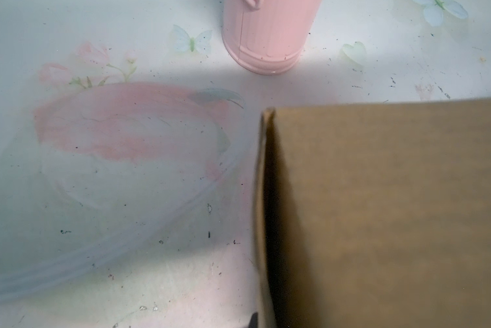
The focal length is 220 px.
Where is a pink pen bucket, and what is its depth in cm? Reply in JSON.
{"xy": [270, 9], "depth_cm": 17.9}
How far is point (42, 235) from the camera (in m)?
0.173
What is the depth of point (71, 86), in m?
0.203
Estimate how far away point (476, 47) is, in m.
0.328
